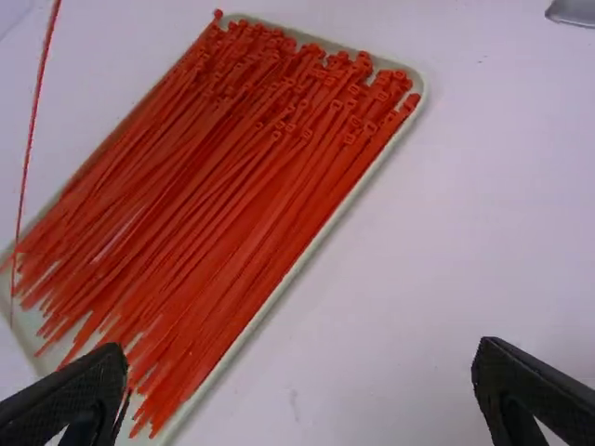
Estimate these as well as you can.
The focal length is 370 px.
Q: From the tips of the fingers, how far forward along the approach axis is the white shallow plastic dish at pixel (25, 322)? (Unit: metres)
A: 0.181 m.
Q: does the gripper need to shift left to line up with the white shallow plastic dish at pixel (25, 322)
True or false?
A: True.
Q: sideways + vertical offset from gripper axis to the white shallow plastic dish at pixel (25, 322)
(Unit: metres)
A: 0.245 m to the left, 0.144 m down.
